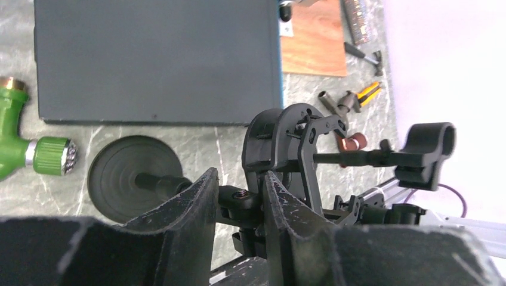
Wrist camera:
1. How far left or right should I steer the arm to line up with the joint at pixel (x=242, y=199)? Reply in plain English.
Estimate: 0.001 m to the right.
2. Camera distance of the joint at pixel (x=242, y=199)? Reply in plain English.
The joint at pixel (x=242, y=199) sits about 0.138 m away.
